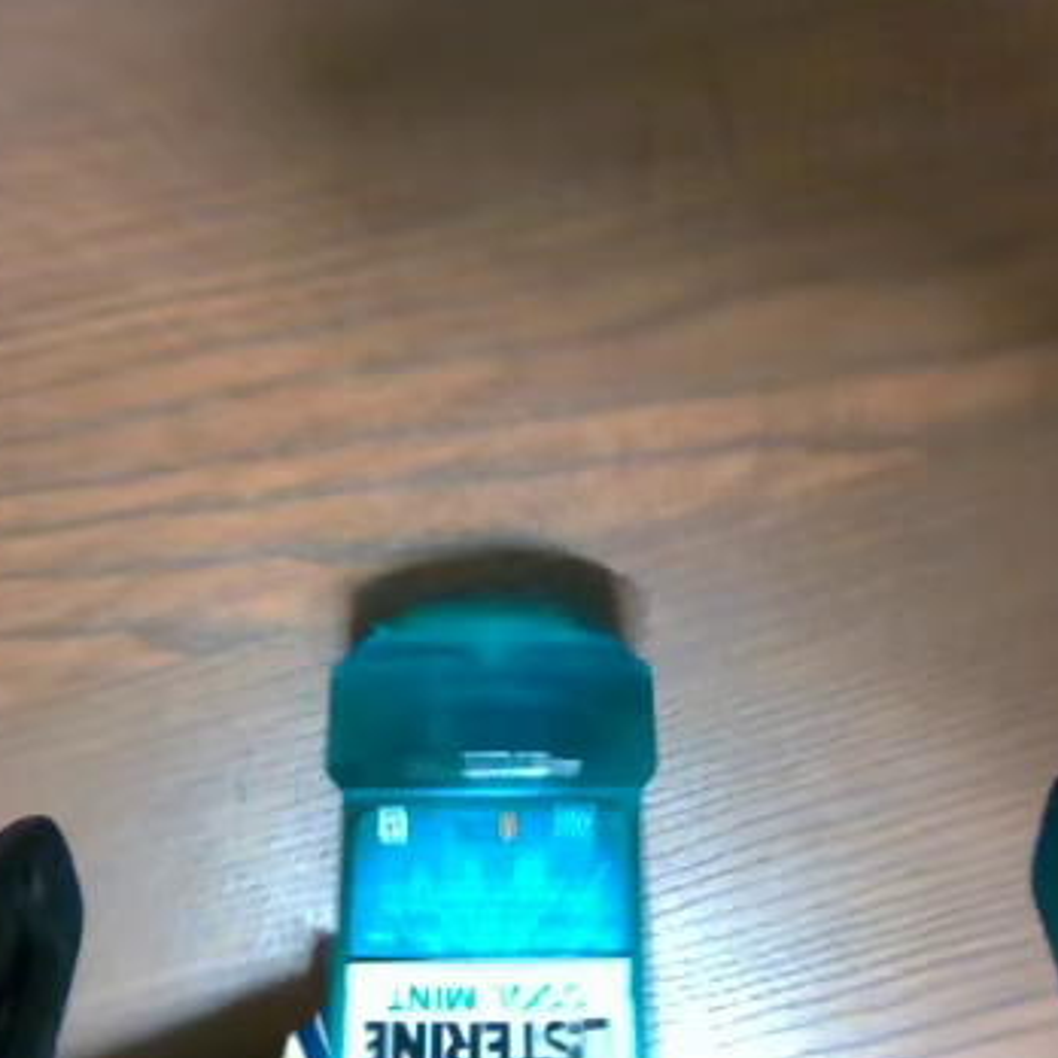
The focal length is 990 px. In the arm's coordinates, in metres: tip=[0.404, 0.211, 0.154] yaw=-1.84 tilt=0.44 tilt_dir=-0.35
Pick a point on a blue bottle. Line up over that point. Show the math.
Blue bottle: at (494, 682)
Going straight down, the gripper lands at: (509, 684)
Error right in the picture ≈ -0.003 m
Error up in the picture ≈ 0.000 m
Picture right, in the arm's axes = (cos(yaw), sin(yaw)) = (cos(-1.84), sin(-1.84)) = (-0.266, -0.964)
Picture up, in the arm's axes = (-sin(yaw), cos(yaw)) = (0.964, -0.266)
Move = error right · picture right + error up · picture up = -0.003 · (-0.266, -0.964) + 0.000 · (0.964, -0.266) = (0.001, 0.003) m
New position = tip + move = (0.404, 0.211) + (0.001, 0.003) = (0.405, 0.214) m
Length of the move = √(0.001² + 0.003²) = 0.003 m
Lined up before moving (within 0.02 m)? 0.003 < 0.02, so yes
